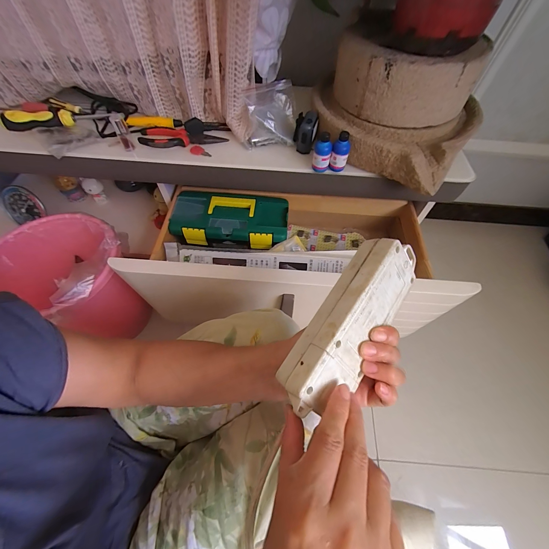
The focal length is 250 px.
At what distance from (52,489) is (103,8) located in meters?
0.602

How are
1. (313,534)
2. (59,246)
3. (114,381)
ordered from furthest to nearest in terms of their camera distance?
(59,246), (114,381), (313,534)

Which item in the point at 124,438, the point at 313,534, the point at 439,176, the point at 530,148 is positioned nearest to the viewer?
the point at 313,534

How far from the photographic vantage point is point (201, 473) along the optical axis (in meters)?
0.300

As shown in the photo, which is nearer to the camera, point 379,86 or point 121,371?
point 121,371

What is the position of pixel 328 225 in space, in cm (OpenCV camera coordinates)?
(13.8, -12.7, 64.3)

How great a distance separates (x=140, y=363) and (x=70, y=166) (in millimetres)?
413

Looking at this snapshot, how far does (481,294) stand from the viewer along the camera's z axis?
1.041 m

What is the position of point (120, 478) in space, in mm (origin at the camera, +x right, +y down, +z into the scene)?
(-193, 257, 316)

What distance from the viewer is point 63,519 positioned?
0.237 meters

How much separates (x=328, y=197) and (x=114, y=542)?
0.642 metres

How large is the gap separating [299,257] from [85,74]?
1.652 feet

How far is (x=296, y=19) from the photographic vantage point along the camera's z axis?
44.4cm

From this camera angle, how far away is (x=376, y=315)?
0.223 meters

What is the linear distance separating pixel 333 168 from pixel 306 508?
0.443 m

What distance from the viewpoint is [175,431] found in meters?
0.379

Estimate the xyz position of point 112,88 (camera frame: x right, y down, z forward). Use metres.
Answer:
(-0.298, -0.344, 0.463)

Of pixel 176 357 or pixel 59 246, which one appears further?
pixel 59 246

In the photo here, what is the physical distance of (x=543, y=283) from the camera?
0.901 m

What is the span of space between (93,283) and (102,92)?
0.366 meters

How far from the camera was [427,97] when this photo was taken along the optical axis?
0.362 metres

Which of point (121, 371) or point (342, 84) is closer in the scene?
point (121, 371)

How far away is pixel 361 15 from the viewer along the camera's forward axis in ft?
1.278
